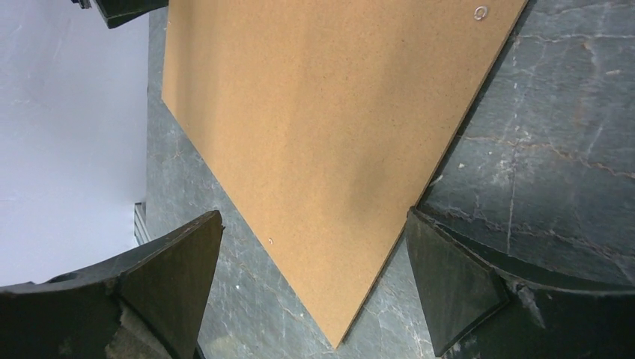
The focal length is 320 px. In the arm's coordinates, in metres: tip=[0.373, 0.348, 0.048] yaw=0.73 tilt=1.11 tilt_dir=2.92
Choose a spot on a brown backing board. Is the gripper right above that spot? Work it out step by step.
Brown backing board: at (320, 90)
Going straight down, the gripper lands at: (364, 208)
Gap right in the picture ≈ -0.031 m
Gap up in the picture ≈ 0.067 m
Picture right, in the arm's axes = (cos(yaw), sin(yaw)) = (cos(0.73), sin(0.73)) = (0.745, 0.667)
Picture up, in the arm's axes = (-sin(yaw), cos(yaw)) = (-0.667, 0.745)
Move = gap right · picture right + gap up · picture up = -0.031 · (0.745, 0.667) + 0.067 · (-0.667, 0.745) = (-0.068, 0.029) m
Target = tip + move = (0.373, 0.348) + (-0.068, 0.029) = (0.305, 0.377) m
Length of the move = √((-0.068)² + 0.029²) = 0.074 m
Lined up (within 0.02 m)? 0.074 ≥ 0.02, so no
